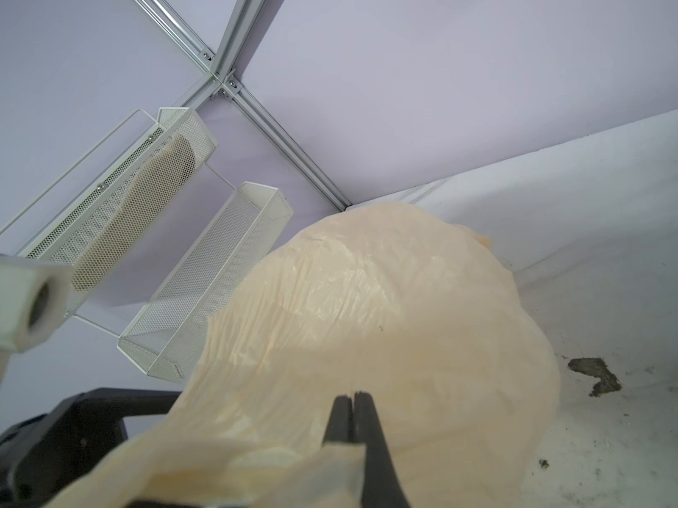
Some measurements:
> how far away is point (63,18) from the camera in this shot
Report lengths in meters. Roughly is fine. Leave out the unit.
0.48
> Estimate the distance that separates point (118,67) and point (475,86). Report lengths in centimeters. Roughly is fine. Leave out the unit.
60
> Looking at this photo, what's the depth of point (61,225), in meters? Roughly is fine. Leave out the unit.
0.46
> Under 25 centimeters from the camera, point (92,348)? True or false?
false
